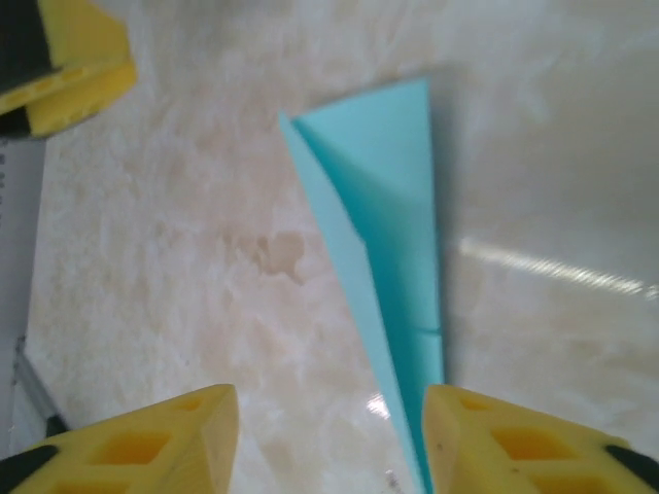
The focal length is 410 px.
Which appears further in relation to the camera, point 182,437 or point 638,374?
point 638,374

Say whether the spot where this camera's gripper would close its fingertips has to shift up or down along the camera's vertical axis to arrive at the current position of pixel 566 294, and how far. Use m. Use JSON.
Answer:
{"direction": "up", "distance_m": 0.021}

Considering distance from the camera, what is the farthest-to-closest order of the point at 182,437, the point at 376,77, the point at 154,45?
the point at 154,45 > the point at 376,77 > the point at 182,437

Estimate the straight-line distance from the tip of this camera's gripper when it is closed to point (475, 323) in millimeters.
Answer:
84

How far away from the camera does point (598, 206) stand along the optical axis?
0.131 metres

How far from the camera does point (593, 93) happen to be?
0.437ft

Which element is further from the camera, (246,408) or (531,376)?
(246,408)

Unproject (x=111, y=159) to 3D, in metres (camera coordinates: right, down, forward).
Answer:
(-0.209, -0.088, 0.384)

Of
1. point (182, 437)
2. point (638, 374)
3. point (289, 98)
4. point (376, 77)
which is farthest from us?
point (289, 98)

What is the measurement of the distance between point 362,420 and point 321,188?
111mm

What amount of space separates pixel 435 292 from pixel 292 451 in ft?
0.402

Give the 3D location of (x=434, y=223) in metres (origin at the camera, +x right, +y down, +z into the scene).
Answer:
(0.043, -0.011, 0.166)

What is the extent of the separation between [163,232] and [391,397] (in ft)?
0.738

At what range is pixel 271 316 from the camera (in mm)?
232

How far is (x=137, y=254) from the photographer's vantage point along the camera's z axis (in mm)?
343

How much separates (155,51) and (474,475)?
1.234 feet

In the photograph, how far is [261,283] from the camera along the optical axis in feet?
0.781

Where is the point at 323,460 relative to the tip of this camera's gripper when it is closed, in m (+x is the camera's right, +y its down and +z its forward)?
(-0.004, 0.070, 0.110)

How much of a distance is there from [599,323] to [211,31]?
28.9 centimetres

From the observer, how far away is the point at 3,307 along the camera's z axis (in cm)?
56.5

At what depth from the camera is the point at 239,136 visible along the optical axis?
0.257 metres

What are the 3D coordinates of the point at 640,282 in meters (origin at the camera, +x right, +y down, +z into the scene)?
(0.096, 0.010, 0.124)

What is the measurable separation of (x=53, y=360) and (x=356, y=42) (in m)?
0.500

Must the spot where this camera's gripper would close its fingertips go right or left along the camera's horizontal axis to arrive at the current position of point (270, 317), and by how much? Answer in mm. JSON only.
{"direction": "left", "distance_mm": 35}

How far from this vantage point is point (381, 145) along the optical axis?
178 mm

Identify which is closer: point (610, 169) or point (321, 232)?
point (610, 169)

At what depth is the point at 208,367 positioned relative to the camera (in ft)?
0.887
